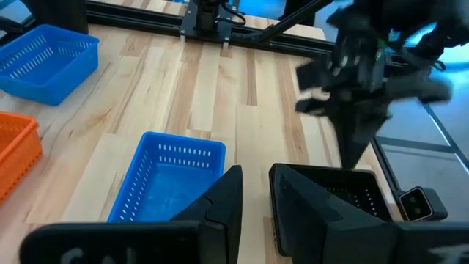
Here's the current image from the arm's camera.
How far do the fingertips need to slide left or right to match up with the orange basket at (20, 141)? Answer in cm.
27.4 centimetres to the left

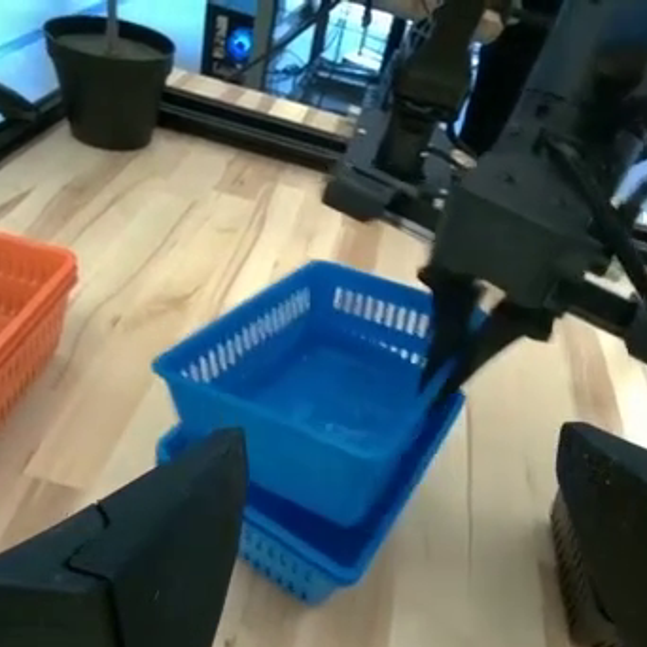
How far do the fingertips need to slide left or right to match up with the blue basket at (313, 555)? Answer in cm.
2.5 centimetres to the left

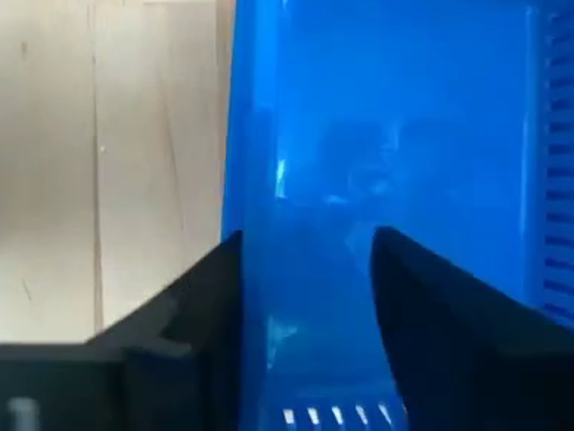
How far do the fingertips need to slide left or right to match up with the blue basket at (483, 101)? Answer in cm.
7.0 centimetres to the right

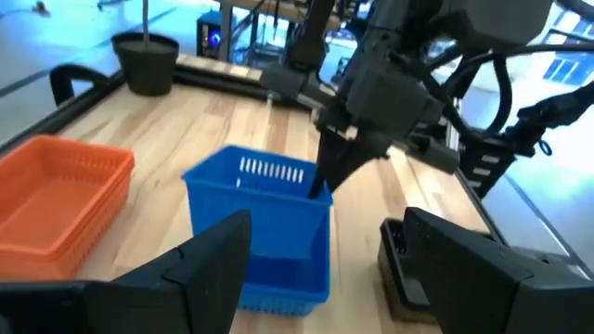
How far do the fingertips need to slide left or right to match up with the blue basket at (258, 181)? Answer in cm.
6.0 centimetres to the left

